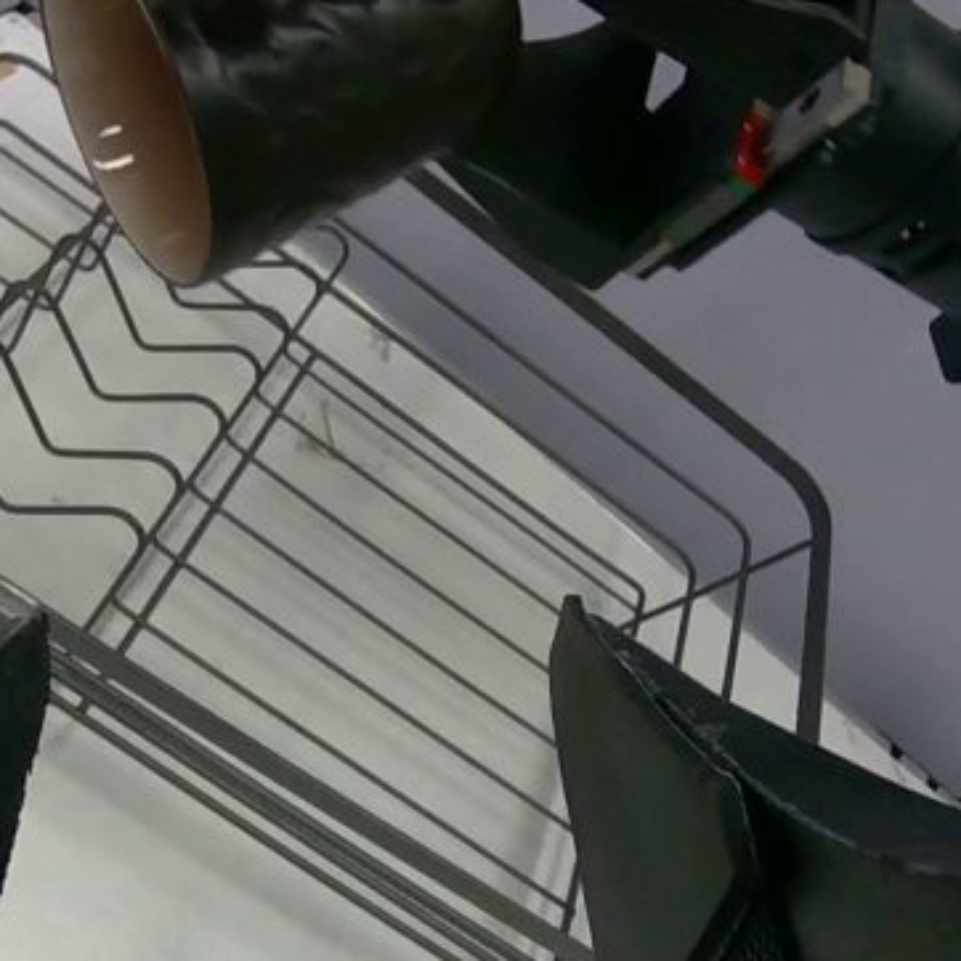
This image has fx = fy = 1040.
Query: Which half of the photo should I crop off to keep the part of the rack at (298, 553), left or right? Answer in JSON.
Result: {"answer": "right"}
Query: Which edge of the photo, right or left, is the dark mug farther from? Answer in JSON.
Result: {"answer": "right"}
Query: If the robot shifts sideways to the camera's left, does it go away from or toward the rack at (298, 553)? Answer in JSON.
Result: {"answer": "toward"}
